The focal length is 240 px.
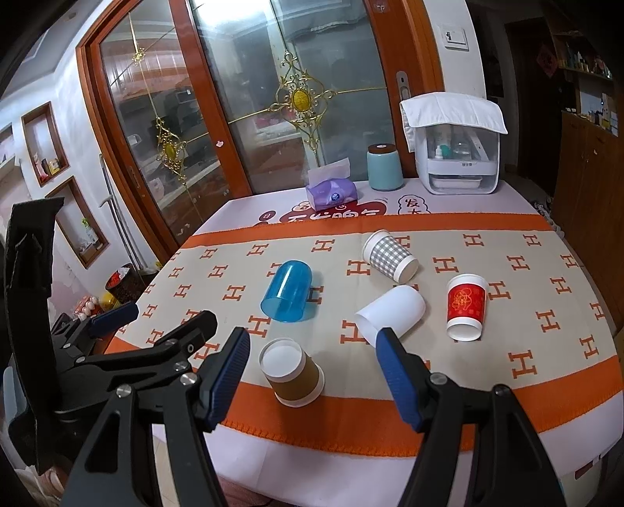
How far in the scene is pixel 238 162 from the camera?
86.1 centimetres

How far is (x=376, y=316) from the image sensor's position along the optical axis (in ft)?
0.993

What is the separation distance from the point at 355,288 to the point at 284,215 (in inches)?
15.52

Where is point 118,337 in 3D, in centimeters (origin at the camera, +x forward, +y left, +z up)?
(46.5, 52.2, -18.6)

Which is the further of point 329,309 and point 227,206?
point 227,206

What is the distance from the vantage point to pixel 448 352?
0.285 m

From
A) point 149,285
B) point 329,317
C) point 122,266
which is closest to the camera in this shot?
point 329,317

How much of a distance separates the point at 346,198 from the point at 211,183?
0.748m

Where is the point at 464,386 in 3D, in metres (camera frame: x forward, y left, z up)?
(0.241, -0.200, -0.156)

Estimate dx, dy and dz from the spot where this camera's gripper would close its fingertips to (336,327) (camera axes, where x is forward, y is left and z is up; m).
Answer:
(0.244, -0.037, -0.057)

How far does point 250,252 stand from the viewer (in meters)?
0.602

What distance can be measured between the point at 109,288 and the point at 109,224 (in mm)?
440

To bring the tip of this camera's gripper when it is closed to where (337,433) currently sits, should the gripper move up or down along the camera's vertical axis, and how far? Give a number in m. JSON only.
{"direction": "down", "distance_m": 0.168}

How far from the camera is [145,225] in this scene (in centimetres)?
118.2

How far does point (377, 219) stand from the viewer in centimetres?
58.0

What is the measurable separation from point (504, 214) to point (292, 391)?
2.133ft

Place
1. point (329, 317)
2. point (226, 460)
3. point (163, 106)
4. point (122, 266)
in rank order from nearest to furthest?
point (226, 460) < point (329, 317) < point (163, 106) < point (122, 266)

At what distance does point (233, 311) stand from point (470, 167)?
704 millimetres

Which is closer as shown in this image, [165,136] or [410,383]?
[410,383]

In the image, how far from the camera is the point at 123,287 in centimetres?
115.2

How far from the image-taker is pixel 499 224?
45.6 cm

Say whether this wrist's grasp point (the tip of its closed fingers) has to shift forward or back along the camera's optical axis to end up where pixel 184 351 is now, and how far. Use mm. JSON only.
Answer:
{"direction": "back", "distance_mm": 19}

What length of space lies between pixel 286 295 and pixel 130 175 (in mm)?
1342

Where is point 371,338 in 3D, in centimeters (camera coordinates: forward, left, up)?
(32.8, -8.5, -10.1)

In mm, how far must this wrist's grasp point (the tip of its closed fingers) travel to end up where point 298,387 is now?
168

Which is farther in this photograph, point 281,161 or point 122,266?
point 122,266

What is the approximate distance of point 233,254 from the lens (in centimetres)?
61.5
